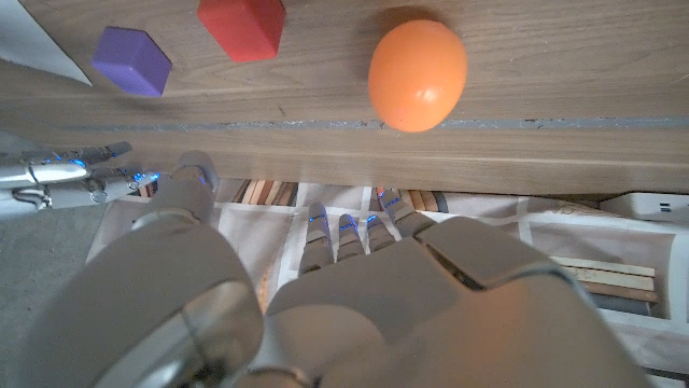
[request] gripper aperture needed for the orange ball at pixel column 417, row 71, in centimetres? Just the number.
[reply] 6.7
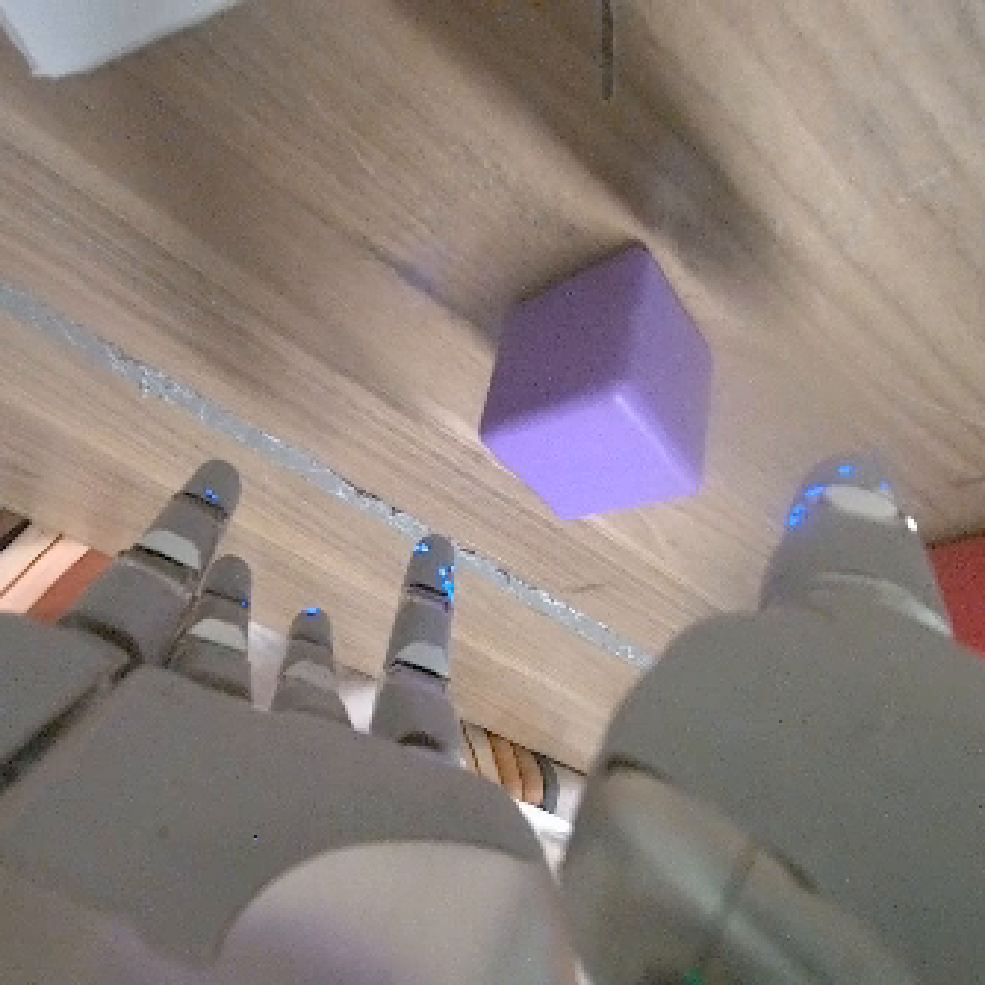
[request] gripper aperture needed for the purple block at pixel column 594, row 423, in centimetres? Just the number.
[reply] 5.7
